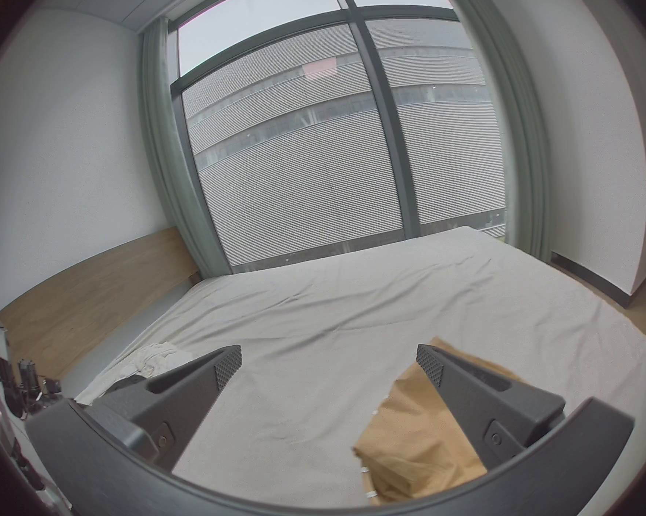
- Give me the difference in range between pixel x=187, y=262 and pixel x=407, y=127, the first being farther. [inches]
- 14.5 inches
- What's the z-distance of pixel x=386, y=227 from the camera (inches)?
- 48.3 inches
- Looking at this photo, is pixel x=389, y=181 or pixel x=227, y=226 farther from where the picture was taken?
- Pixel x=227, y=226
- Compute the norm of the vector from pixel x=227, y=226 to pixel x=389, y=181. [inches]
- 47.2 inches
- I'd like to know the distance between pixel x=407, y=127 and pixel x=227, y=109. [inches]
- 48.4 inches
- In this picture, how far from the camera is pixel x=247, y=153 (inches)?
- 45.5 inches
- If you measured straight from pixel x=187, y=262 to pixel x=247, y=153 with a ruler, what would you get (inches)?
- 36.2 inches
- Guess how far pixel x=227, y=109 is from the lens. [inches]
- 41.5 inches
